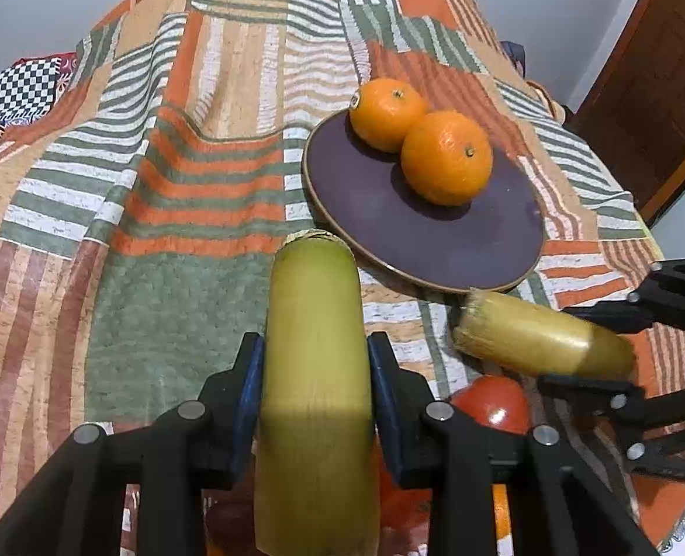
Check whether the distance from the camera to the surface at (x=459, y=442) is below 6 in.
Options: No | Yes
Yes
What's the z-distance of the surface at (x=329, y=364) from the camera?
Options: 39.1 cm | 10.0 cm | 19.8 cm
10.0 cm
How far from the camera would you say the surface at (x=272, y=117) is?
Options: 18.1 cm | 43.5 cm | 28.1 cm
28.1 cm
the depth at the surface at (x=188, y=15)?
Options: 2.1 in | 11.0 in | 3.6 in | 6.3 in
11.0 in
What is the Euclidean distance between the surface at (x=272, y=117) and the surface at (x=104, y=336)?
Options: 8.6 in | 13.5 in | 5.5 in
8.6 in
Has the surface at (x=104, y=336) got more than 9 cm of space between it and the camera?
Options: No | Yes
Yes
